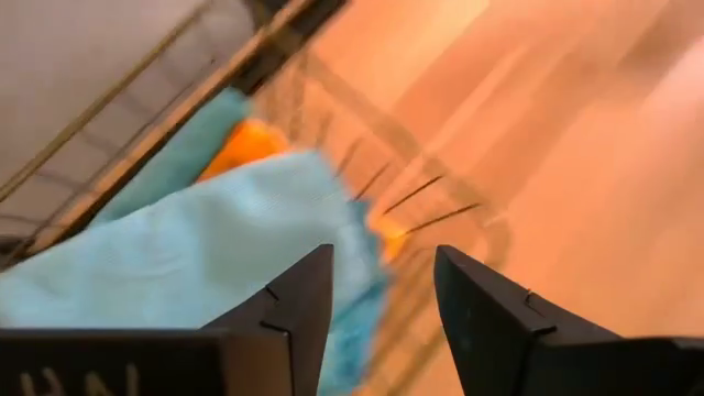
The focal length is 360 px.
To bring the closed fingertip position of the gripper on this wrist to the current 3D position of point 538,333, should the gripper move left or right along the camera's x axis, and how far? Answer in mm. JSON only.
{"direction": "right", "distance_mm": 20}

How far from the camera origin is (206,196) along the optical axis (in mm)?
207

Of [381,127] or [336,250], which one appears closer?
[336,250]

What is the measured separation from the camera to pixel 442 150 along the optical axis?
32.0 centimetres

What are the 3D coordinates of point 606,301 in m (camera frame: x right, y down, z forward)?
(0.228, 0.091, 0.319)

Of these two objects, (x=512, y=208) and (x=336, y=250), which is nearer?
(x=336, y=250)

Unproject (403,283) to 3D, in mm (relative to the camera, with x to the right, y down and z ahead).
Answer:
(41, 69, 301)

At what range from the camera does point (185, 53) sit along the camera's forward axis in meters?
0.30

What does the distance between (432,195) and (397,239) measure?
5.1 centimetres

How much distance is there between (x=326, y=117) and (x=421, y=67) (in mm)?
101

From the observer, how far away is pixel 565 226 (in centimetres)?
32.4

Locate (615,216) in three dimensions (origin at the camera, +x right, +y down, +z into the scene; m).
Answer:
(0.244, 0.014, 0.330)

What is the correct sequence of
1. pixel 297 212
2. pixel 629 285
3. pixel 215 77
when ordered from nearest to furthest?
1. pixel 297 212
2. pixel 215 77
3. pixel 629 285

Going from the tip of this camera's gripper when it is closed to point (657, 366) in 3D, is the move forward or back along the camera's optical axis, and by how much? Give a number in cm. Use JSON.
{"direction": "back", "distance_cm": 7.3}

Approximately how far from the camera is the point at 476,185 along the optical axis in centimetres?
31.9

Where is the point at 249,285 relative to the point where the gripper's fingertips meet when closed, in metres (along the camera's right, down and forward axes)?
(-0.072, 0.030, 0.097)

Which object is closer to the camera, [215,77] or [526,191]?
[215,77]

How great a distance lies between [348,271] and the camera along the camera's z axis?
0.742 ft

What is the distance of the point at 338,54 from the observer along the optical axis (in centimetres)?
32.0

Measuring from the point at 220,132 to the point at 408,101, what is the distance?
16.9cm

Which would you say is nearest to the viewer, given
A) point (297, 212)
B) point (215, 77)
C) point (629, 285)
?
point (297, 212)

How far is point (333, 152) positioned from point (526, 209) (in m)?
0.18

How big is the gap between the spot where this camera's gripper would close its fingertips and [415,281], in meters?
0.20

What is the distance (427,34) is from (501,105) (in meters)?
0.10

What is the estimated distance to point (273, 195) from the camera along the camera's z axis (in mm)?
221

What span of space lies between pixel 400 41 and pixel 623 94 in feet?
0.75

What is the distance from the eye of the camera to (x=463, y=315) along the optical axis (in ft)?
0.27
